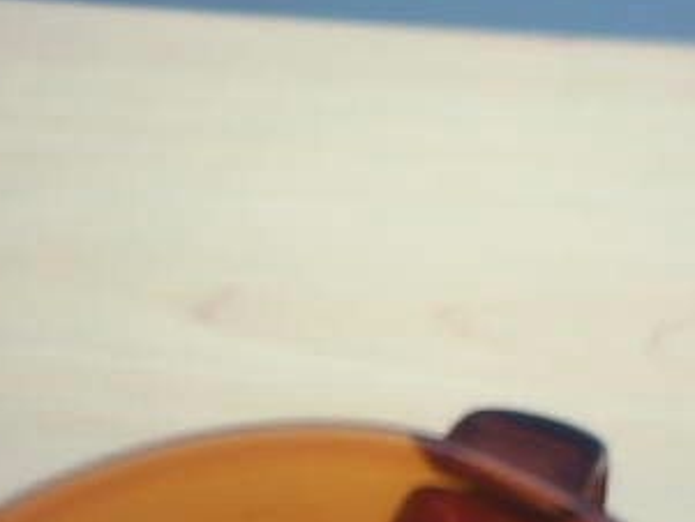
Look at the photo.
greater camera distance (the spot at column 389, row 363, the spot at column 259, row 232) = spot at column 259, row 232
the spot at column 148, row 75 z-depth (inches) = 16.5
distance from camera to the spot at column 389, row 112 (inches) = 15.6
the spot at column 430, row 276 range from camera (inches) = 12.4
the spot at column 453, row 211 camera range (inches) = 13.5
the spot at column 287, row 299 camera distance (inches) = 12.1
